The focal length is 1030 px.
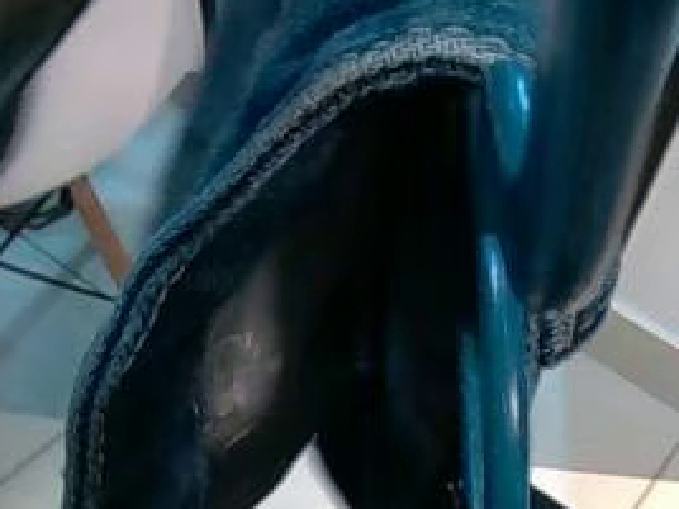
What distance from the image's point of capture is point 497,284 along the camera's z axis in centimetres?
8.0

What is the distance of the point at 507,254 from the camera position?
8.1 centimetres

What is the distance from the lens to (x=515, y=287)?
0.086 m

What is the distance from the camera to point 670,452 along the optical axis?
1168 millimetres

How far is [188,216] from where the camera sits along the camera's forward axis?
0.098 meters

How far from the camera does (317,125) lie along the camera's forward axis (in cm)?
9.4
